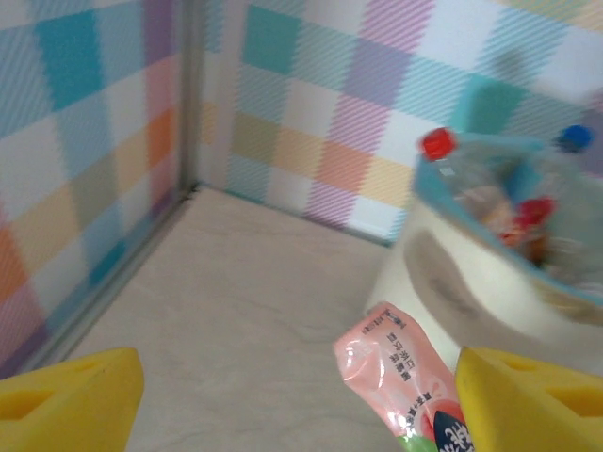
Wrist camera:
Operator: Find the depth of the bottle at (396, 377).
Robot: I'd say 25.5 cm.
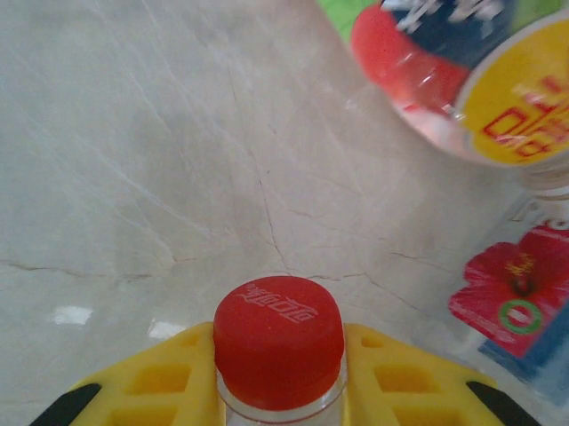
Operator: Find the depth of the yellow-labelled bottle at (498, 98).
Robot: I'd say 9.3 cm.
